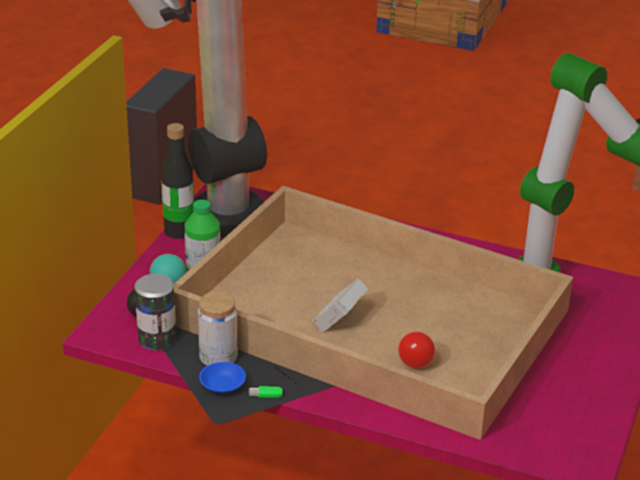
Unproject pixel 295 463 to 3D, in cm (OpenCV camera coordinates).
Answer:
(-5.4, 49.5, 307.5)

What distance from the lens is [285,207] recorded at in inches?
107.25

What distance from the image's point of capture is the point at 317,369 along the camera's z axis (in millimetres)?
2338

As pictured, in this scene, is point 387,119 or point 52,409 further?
point 387,119

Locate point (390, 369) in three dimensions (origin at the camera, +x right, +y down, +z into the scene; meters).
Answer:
(0.115, 0.210, 2.258)

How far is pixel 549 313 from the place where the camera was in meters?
2.40

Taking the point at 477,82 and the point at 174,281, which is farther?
the point at 477,82

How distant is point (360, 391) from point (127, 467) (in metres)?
0.92

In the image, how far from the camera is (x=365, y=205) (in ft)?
12.98

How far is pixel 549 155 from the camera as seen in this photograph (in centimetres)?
244.1

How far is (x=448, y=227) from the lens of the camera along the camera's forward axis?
12.707 ft

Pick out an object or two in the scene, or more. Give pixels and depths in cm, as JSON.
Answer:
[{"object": "ball", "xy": [169, 267], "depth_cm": 250.9}, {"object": "bottle", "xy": [176, 184], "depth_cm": 262.0}]

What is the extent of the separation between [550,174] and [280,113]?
6.669 feet

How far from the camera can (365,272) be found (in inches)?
102.58

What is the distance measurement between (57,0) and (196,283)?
2.83 meters

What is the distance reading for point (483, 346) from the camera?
242.9 centimetres

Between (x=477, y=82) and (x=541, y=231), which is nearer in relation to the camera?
(x=541, y=231)

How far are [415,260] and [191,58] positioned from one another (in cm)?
225.1
